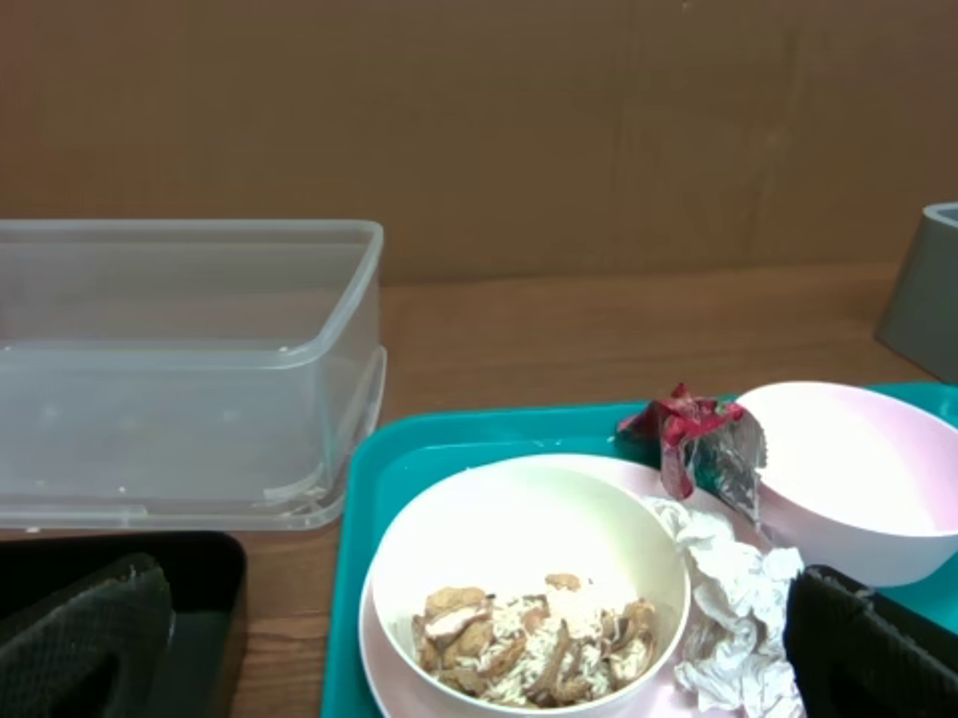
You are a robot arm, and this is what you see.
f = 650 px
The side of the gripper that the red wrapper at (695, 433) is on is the right.
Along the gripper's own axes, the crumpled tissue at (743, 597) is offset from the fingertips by 3.8 inches to the right, 4.2 inches down and 4.0 inches forward.
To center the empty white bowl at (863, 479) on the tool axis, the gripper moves 8.3 inches to the right and 5.6 inches down.
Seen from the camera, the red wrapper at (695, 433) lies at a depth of 11.3 inches.
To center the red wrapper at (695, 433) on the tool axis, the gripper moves 3.8 inches to the right and 3.3 inches down.
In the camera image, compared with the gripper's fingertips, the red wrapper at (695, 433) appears higher.
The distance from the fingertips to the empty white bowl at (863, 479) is 13.3 inches.
